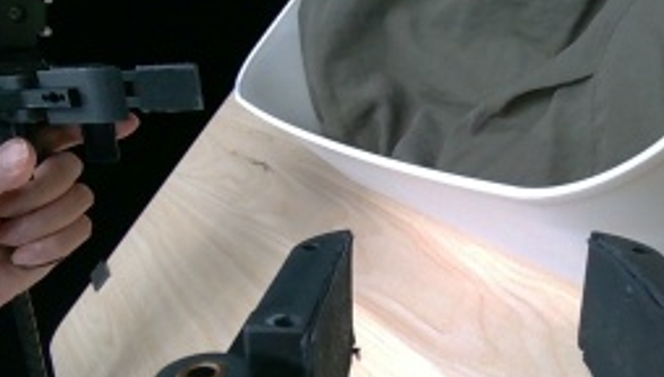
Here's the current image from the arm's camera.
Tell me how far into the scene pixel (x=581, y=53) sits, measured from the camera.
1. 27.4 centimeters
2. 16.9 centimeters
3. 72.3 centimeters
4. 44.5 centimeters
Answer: 2.
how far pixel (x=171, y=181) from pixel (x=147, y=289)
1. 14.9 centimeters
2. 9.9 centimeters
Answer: 1.
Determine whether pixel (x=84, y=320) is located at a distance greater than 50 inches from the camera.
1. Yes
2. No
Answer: 2.
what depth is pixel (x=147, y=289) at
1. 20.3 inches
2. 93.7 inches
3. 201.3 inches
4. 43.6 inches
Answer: 1.
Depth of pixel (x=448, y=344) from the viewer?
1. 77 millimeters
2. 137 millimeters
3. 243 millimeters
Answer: 3.
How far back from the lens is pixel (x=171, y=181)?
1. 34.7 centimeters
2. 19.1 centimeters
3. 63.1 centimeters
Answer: 3.
